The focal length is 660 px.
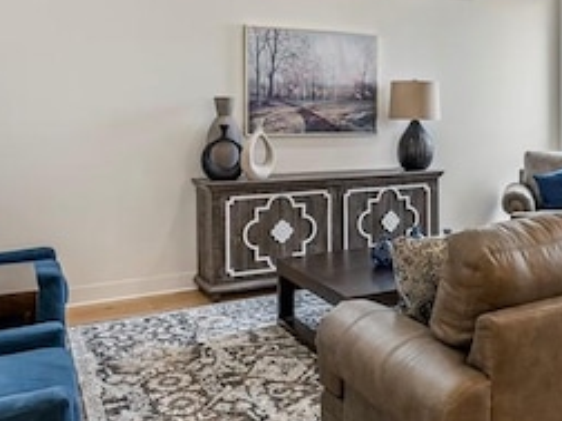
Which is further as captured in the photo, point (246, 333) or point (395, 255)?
point (246, 333)

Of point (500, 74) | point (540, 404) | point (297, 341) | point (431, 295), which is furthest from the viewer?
point (500, 74)

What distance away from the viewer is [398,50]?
5.51m

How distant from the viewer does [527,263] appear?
1676mm

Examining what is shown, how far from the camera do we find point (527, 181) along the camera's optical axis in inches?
215

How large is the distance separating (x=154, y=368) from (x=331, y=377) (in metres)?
1.50

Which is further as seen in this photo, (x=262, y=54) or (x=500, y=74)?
(x=500, y=74)

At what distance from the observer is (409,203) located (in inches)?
206

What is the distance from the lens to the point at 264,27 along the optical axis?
5031 mm

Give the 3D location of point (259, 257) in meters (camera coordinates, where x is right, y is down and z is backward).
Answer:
(-0.11, 0.31, -4.80)

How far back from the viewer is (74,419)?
7.10ft

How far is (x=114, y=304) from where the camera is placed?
4.82 m

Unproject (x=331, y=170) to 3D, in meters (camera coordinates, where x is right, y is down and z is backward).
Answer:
(0.43, -0.33, -5.39)

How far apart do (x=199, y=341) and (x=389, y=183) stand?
198cm

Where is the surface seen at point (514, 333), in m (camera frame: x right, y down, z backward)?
(0.58, 0.31, -1.60)

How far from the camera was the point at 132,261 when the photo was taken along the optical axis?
494 centimetres

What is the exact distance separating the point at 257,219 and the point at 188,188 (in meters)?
0.60

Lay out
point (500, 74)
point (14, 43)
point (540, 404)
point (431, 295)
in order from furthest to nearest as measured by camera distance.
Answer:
point (500, 74)
point (14, 43)
point (431, 295)
point (540, 404)

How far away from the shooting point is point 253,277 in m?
4.80

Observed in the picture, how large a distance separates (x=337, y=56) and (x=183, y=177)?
1528mm

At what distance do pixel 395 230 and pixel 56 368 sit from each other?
3.21m

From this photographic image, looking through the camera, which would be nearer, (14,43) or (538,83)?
(14,43)

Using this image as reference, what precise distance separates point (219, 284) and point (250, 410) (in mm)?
1778
